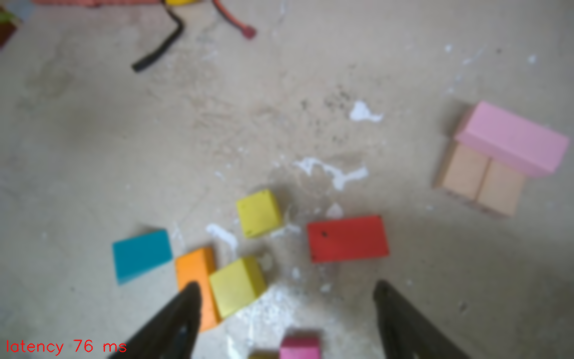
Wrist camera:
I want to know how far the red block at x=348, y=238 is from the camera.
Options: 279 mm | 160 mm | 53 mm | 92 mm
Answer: 160 mm
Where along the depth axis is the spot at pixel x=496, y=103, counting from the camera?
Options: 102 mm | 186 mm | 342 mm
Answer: 186 mm
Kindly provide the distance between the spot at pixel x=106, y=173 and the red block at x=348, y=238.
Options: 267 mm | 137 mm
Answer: 267 mm
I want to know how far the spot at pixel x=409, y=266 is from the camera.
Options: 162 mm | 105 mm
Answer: 162 mm
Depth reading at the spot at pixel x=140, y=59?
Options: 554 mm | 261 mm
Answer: 261 mm
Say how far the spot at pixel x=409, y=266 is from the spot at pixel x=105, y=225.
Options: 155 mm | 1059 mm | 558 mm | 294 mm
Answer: 294 mm
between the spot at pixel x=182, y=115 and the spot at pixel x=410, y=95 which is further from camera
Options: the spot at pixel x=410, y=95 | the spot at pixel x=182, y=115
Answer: the spot at pixel x=182, y=115
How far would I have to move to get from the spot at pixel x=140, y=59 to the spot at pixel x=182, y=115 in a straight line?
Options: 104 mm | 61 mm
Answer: 104 mm
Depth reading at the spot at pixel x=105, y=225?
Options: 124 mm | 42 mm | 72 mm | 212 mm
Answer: 212 mm
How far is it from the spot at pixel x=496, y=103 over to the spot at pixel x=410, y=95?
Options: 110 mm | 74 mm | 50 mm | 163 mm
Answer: 74 mm
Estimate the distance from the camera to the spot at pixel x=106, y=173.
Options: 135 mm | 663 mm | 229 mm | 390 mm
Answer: 229 mm
